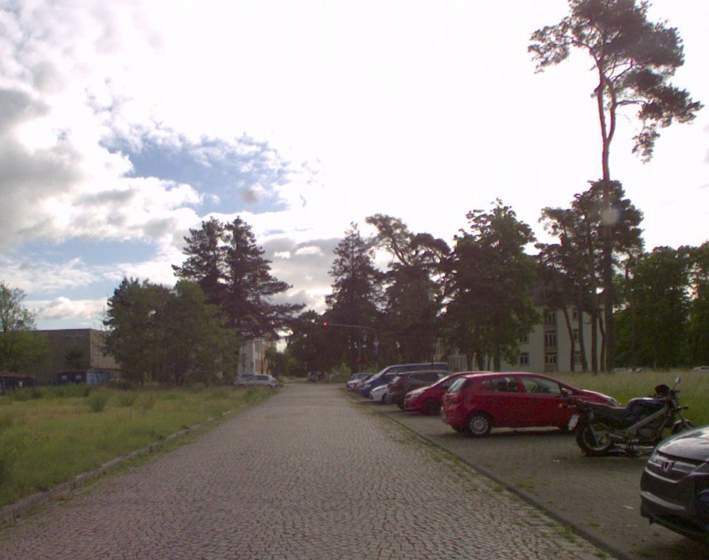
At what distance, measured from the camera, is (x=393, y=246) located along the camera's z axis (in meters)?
77.0

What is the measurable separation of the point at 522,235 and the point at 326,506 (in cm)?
6714

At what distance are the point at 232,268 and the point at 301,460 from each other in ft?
225

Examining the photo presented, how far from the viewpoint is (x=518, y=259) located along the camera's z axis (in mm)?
73118

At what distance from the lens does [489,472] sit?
31.5 ft

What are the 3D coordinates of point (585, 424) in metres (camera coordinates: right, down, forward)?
(3.83, 2.44, 11.23)

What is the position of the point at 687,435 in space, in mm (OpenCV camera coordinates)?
(2707, 1297, 5648)

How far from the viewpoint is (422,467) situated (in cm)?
988

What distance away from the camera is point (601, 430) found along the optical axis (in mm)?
11292

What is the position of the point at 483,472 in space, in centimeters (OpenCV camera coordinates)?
(194, 290, 977)

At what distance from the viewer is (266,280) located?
77525mm

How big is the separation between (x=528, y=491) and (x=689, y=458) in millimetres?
3027

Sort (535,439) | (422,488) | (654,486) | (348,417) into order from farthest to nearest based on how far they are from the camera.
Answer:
(348,417), (535,439), (422,488), (654,486)

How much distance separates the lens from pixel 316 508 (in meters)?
6.65

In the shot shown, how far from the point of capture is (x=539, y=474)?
372 inches

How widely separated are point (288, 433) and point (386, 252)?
59302 millimetres

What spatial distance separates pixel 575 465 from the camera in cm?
1012

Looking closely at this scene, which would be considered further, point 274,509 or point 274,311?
point 274,311

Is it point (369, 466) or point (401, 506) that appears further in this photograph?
point (369, 466)

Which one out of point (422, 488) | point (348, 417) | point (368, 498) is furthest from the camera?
point (348, 417)

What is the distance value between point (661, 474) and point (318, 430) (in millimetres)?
10654

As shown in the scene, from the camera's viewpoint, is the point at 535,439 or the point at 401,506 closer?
the point at 401,506

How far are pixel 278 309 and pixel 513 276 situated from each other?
1072 inches
